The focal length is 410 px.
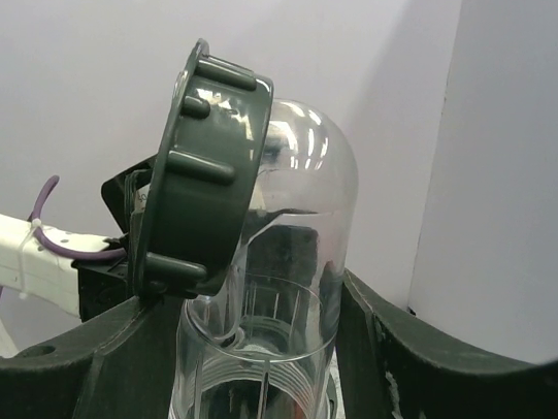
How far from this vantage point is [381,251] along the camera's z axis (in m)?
0.962

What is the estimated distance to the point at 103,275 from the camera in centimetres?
31.9

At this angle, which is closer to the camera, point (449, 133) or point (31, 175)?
point (31, 175)

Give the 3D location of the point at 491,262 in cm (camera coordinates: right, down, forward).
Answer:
(41.5, 10.4, 80.1)

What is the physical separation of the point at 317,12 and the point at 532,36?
363mm

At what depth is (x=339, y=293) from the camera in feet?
0.420

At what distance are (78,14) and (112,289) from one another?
1.648 feet

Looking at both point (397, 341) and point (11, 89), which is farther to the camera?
point (11, 89)

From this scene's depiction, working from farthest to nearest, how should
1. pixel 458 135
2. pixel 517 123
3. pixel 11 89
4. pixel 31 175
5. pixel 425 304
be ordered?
pixel 425 304
pixel 458 135
pixel 517 123
pixel 31 175
pixel 11 89

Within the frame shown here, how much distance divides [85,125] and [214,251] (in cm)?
66.9

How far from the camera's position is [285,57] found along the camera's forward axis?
0.742 m

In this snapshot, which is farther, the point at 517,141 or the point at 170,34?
the point at 517,141

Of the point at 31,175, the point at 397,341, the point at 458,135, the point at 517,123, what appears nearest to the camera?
the point at 397,341

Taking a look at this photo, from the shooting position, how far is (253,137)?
9.7 centimetres

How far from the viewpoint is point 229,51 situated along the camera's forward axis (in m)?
0.708

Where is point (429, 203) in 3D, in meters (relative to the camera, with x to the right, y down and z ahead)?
(0.348, -0.013, 0.951)

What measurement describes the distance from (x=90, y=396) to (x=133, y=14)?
702 millimetres

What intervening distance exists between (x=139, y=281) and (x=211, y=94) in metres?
0.049

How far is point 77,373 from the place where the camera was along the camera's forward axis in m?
0.060

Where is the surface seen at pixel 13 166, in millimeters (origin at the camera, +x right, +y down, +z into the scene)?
(-439, -71, 651)

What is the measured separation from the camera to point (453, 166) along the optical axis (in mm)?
879

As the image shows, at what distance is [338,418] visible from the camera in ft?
2.281

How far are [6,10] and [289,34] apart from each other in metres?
0.444
